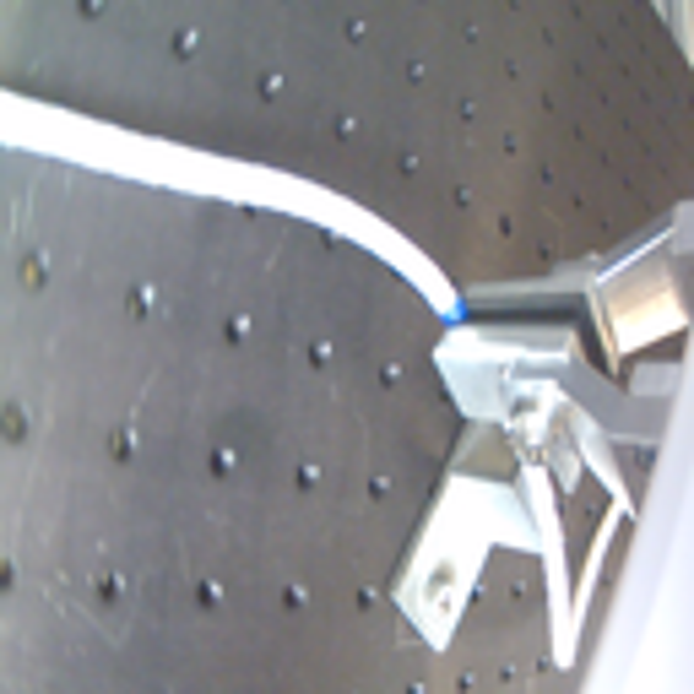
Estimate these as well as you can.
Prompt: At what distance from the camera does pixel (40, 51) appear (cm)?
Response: approximately 11.1 centimetres

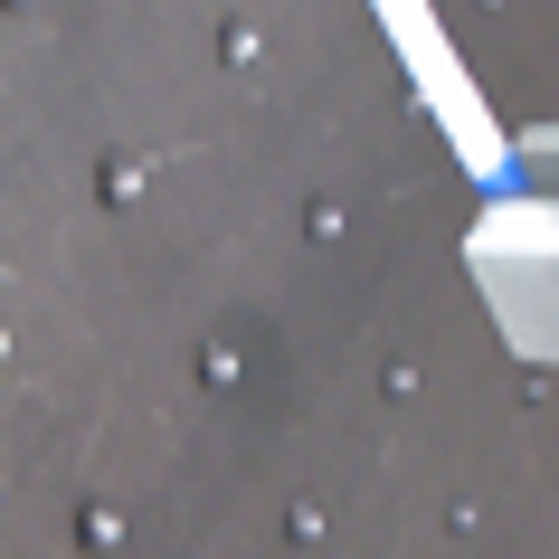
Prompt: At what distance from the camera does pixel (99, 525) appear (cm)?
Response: approximately 13.5 centimetres

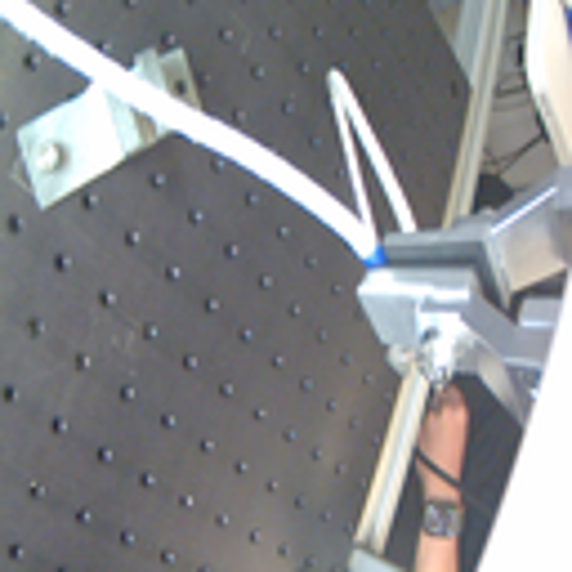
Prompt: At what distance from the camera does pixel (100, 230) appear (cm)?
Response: approximately 20.8 centimetres

